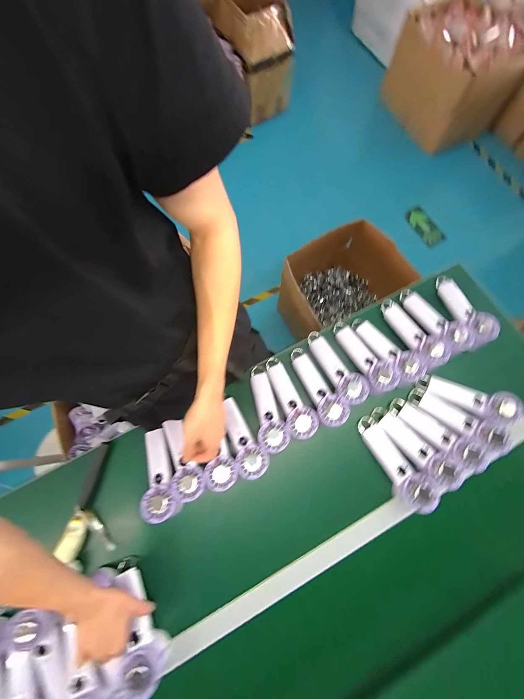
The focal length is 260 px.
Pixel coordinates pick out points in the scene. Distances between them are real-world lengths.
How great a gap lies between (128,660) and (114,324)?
2.001 ft

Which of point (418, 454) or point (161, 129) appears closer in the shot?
point (161, 129)

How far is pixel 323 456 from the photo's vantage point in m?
0.680

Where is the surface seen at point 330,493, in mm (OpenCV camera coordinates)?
(163, 344, 626)

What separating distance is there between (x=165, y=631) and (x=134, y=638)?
0.058 m

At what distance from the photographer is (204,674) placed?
114.0cm

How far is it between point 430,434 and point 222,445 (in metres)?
0.458

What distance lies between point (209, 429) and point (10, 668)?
0.587 m

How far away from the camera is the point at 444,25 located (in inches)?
67.91

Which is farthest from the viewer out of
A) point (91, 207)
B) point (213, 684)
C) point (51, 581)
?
point (213, 684)

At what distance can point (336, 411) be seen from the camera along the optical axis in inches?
21.99

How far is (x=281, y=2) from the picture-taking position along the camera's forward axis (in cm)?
160.8

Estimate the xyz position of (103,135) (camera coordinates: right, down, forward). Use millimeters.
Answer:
(-97, -131, 161)

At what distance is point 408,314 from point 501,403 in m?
0.271

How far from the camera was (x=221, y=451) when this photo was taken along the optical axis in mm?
573

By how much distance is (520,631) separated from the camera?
734 mm

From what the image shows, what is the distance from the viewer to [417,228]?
190.2cm

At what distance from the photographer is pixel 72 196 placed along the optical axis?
0.557 ft

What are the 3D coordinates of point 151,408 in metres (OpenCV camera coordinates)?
(-0.185, 0.098, 0.438)

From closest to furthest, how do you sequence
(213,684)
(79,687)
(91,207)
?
(91,207) < (79,687) < (213,684)

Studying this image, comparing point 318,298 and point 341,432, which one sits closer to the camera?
point 341,432

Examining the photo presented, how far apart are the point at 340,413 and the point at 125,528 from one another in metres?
0.526
